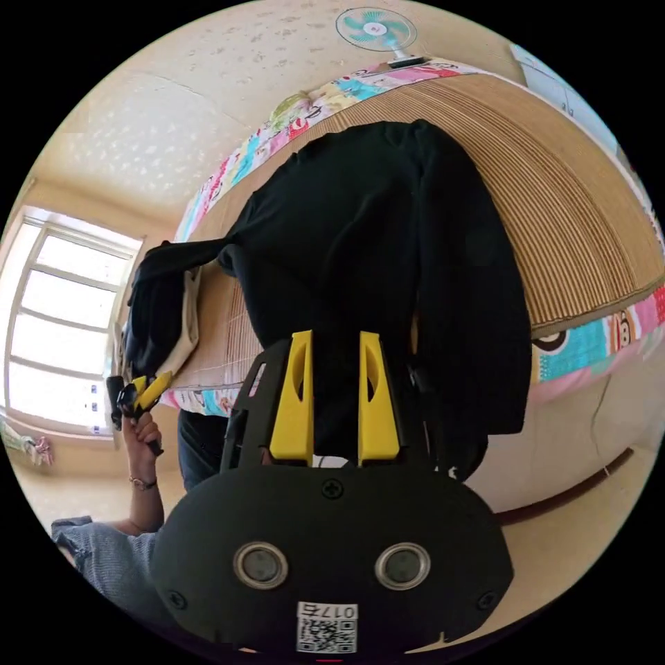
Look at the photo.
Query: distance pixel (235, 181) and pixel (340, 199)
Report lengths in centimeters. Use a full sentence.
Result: The 3D distance between pixel (235, 181) and pixel (340, 199) comes to 75.9 cm.
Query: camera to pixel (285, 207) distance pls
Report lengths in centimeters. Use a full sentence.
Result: The depth of pixel (285, 207) is 32.3 cm.
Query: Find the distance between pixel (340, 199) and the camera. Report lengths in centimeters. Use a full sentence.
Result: Pixel (340, 199) is at a depth of 25.4 cm.
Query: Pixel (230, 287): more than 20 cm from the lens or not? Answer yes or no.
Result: Yes.
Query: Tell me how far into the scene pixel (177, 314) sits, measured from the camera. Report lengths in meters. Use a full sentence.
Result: Along the camera's viewing axis, pixel (177, 314) is 0.430 m out.
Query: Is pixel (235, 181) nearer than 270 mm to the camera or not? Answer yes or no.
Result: No.
